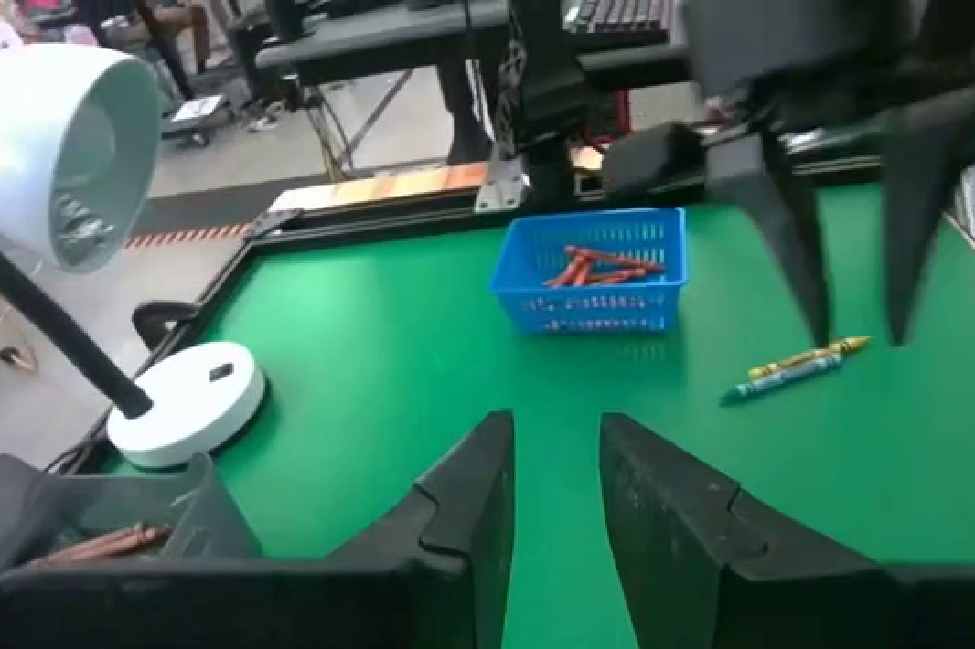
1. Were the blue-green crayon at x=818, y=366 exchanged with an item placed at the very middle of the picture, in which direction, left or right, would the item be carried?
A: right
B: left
A
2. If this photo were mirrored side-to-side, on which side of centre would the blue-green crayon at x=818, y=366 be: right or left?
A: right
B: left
B
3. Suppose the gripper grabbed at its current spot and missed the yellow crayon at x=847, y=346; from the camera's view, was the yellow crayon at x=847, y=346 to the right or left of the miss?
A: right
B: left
A
